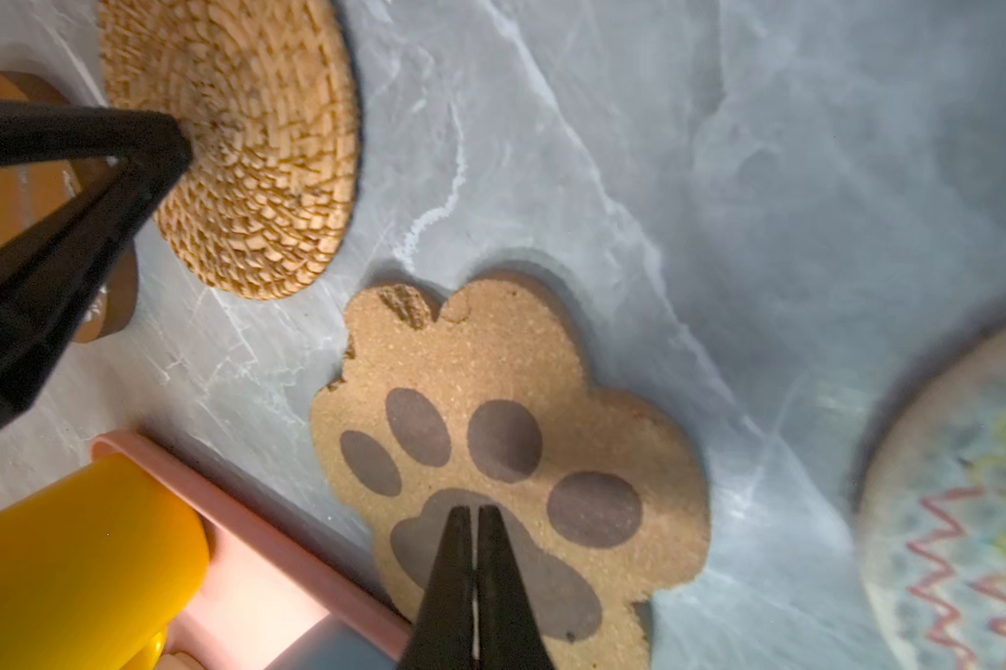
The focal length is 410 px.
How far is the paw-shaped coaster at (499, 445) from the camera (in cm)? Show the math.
Physical size ≈ 11.0 cm
Edge pixels: (316, 397), (708, 529)
Size in the image = √((708 - 316)² + (529 - 397)²) = 414 px
Distance = focal length · physical size / size in the image = 410 · 11.0 / 414 = 10.9 cm
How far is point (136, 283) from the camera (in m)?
0.174
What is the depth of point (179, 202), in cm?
13.6
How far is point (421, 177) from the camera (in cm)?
10.0
